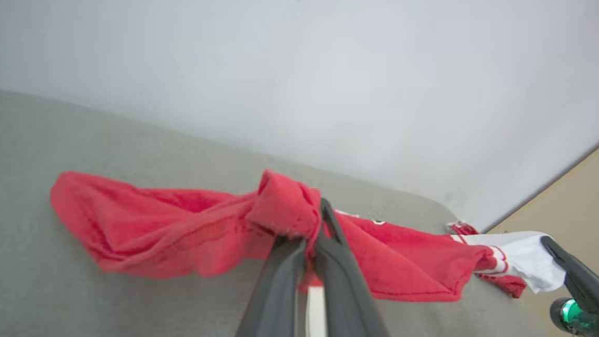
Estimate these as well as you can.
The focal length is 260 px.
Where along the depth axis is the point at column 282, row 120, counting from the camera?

about 0.646 meters

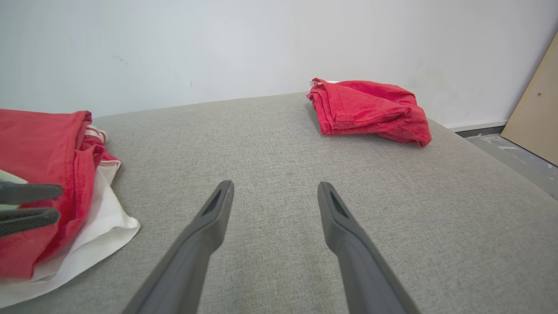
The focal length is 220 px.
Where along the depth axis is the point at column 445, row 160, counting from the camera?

about 0.262 meters

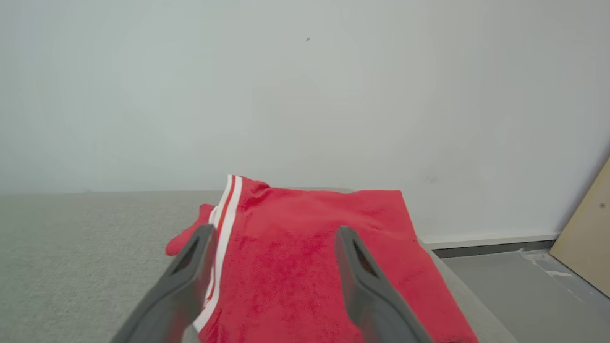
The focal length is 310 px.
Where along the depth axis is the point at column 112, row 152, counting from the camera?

about 0.540 meters

